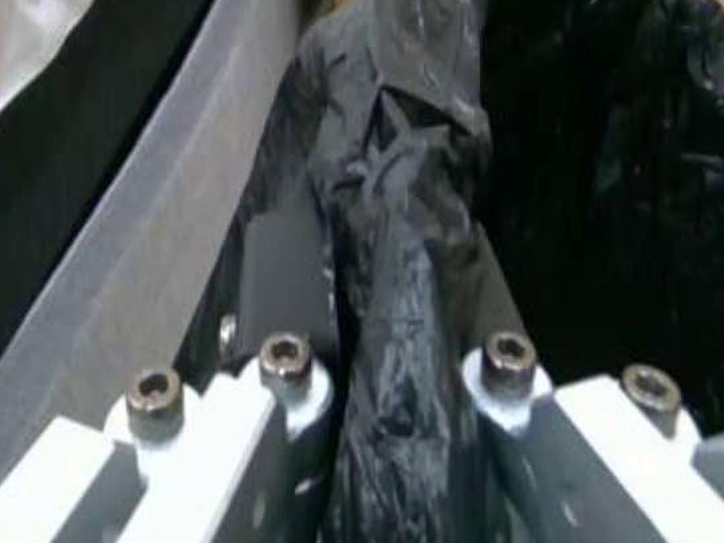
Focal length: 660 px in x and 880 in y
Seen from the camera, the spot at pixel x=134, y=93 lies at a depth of 54.1 centimeters.
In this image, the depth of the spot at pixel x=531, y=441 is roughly 9.5 centimeters.
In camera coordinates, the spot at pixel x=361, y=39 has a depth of 13.1 centimeters.
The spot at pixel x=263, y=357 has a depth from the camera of 9.6 centimeters.
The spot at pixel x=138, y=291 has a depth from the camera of 48.5 centimeters.
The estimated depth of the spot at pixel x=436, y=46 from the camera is 12.9 centimeters.
